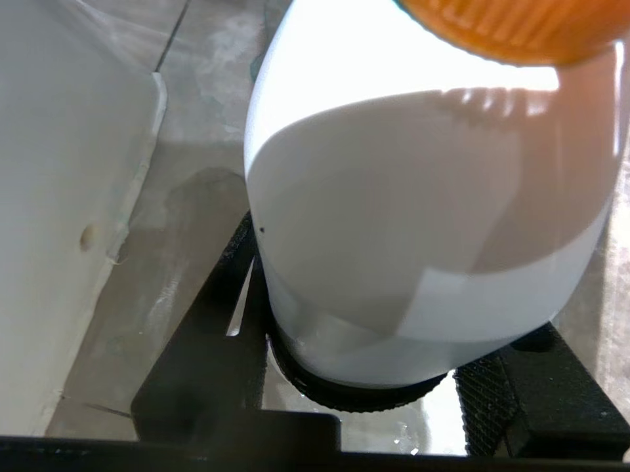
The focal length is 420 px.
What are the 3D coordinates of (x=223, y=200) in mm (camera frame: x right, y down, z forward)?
(-66, -25, 302)

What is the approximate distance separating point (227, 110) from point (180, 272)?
0.415 ft

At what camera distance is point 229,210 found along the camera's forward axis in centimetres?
30.2

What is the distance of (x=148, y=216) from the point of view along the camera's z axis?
296 mm

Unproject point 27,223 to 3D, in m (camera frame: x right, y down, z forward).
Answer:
(-0.143, -0.006, 0.208)

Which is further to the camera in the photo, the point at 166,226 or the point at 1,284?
the point at 166,226

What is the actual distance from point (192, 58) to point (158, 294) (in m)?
0.18

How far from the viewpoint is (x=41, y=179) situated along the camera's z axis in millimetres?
212

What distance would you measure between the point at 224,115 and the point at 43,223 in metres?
0.15

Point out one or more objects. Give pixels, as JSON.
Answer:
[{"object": "orange collar", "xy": [521, 27]}, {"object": "white cleaner bottle", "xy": [422, 230]}]

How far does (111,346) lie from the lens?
0.27m

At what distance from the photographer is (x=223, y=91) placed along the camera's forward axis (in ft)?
1.05

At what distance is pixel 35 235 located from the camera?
21.5 centimetres

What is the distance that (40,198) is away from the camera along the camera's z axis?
0.21m

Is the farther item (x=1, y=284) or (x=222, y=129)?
(x=222, y=129)

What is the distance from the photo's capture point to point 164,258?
0.29 m
